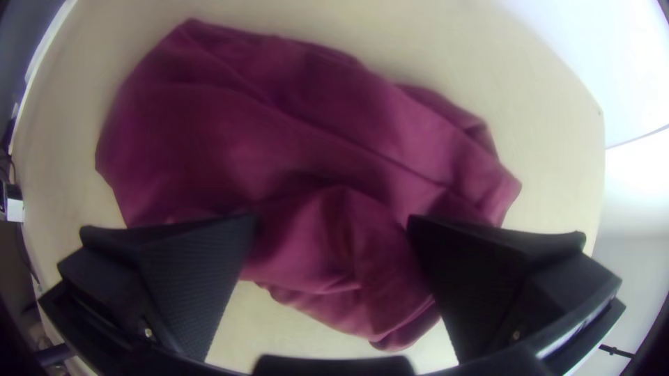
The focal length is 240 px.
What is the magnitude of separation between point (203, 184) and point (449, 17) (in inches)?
10.27

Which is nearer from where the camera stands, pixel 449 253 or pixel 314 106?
pixel 449 253

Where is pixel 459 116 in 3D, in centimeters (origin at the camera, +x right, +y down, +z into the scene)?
(8.4, -2.9, 14.5)

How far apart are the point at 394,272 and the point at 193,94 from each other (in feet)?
0.458

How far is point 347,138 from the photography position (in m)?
0.112

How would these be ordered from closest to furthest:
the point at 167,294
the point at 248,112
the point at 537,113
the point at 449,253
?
the point at 167,294 < the point at 449,253 < the point at 248,112 < the point at 537,113

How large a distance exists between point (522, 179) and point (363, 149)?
6.63 inches

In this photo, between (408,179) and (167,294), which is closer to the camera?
(167,294)

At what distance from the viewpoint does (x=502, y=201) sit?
117 millimetres

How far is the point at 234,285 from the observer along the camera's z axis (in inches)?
3.30

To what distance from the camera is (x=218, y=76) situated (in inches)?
4.73

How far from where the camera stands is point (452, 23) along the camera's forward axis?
7.63 inches

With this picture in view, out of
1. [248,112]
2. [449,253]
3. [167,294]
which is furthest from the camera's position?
[248,112]

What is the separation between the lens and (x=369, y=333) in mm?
116

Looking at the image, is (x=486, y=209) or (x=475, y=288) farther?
(x=486, y=209)

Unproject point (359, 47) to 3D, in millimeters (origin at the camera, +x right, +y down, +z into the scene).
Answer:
(21, -93, 184)

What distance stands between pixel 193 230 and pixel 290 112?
0.074 m

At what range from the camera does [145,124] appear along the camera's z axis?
0.129 metres

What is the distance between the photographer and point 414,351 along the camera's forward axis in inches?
5.57

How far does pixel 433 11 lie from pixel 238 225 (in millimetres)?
250

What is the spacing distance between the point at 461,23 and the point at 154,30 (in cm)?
34.1

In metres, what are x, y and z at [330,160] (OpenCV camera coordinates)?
(-0.002, 0.000, 0.111)

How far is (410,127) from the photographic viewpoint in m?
0.115
